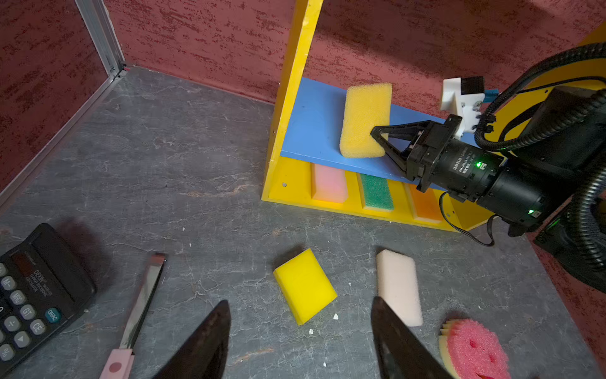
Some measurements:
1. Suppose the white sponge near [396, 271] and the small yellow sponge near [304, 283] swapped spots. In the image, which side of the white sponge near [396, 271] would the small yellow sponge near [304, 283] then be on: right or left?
Right
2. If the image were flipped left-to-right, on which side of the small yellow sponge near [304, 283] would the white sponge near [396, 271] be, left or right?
Left
